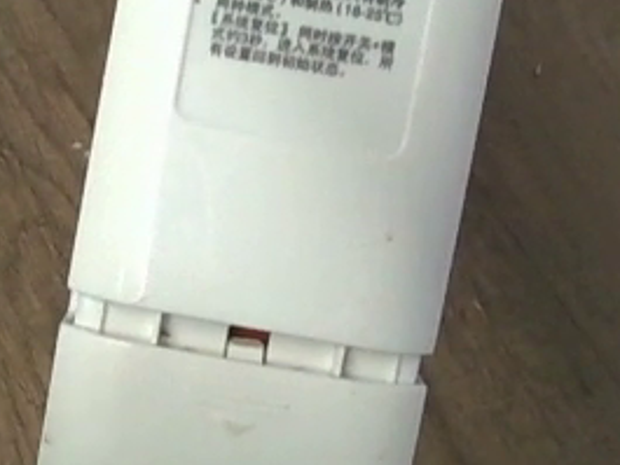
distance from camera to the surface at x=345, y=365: 130 mm.
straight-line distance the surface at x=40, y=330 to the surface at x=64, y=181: 63 mm.
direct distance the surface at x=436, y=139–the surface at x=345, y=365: 34 mm.
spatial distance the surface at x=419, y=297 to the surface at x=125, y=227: 42 mm.
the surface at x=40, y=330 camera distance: 314 mm.
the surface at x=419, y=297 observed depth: 129 mm.
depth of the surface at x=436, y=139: 127 mm.
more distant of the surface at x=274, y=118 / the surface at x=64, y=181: The surface at x=64, y=181.
